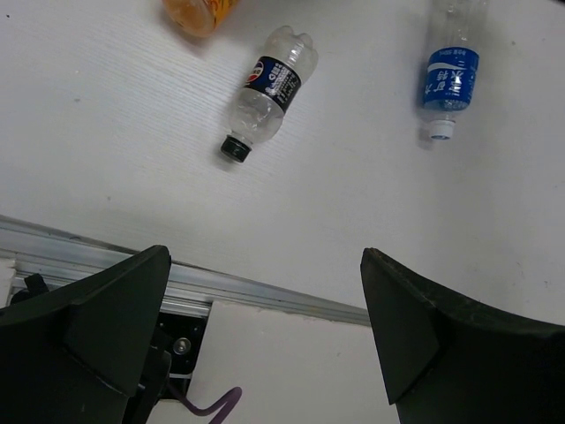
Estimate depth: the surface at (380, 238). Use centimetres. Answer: 49.4 cm
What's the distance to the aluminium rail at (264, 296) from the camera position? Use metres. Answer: 0.443 m
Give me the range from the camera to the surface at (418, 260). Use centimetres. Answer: 52.1 cm
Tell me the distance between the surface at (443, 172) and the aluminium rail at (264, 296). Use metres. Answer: 0.328 m
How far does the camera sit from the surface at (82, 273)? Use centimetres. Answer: 37.1 cm
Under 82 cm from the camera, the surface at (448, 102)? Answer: yes
